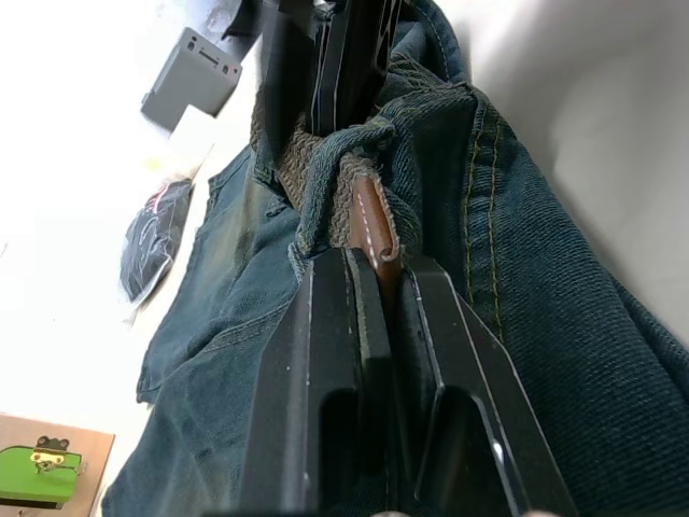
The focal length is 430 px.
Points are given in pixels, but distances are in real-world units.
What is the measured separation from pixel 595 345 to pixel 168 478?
27.4 centimetres

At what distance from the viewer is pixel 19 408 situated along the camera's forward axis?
49.8 centimetres

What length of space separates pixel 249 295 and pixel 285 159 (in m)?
0.143

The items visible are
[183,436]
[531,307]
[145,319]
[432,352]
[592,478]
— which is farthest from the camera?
[145,319]

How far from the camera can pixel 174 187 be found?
641 millimetres

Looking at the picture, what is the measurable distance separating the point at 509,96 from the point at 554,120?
0.028 meters

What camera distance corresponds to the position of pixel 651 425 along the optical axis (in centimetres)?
8.0

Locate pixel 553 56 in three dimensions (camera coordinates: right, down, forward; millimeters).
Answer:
(75, -70, 145)

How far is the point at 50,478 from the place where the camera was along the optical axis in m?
0.389

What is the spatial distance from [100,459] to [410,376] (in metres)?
0.482

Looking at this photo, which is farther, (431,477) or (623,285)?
(623,285)

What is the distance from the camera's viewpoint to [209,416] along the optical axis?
25.2 cm

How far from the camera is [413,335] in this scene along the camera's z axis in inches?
2.58

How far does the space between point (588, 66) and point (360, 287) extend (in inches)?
4.55

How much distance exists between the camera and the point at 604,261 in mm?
101

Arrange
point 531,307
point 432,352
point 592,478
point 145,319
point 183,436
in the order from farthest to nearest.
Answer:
point 145,319
point 183,436
point 531,307
point 592,478
point 432,352

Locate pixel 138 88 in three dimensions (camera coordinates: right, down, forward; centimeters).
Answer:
(-38.3, -31.9, 80.0)

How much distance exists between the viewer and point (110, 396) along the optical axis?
1.821ft

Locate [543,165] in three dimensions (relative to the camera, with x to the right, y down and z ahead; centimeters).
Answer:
(6.2, -2.8, 12.8)

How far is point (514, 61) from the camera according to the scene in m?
0.162

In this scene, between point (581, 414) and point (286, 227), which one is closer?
point (581, 414)

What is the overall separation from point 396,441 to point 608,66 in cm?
12.8

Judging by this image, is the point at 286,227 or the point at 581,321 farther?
the point at 286,227
